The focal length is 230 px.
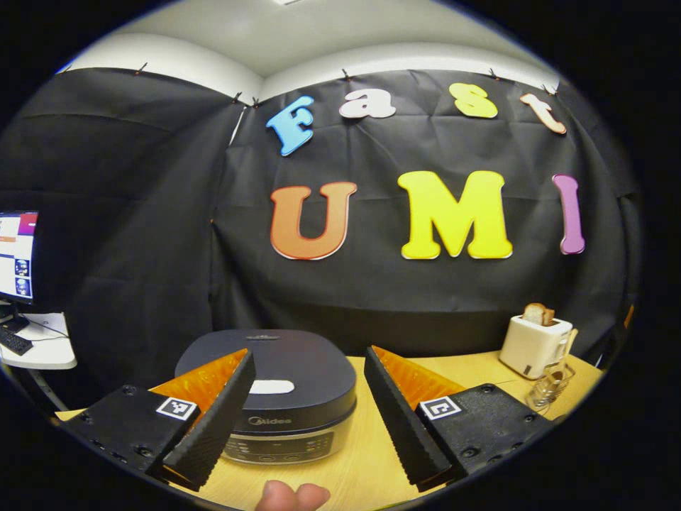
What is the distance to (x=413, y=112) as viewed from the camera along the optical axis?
2.021ft

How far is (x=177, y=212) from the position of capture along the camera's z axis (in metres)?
0.620

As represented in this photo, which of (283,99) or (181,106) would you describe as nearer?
(181,106)

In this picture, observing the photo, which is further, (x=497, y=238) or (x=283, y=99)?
(x=283, y=99)

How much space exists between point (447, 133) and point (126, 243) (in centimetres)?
109.0

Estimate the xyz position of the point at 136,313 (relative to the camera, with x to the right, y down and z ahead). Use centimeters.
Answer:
(-63.4, 20.9, 47.6)

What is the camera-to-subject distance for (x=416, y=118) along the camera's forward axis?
0.610m

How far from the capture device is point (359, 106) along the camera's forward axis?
68.1cm

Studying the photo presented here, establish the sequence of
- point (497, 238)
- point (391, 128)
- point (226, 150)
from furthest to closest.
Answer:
point (226, 150), point (391, 128), point (497, 238)

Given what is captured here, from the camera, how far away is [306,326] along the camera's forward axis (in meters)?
0.643

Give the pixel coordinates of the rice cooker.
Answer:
[269,394]

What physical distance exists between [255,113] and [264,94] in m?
0.349

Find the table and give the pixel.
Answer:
[358,454]

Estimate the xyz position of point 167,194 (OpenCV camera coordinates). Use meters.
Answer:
(-0.583, -0.243, 0.583)

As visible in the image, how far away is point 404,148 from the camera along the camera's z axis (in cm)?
61.6

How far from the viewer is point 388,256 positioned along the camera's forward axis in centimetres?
60.0

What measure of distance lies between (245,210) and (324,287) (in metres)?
0.415

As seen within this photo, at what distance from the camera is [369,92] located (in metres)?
0.676

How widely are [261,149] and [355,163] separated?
1.337 feet
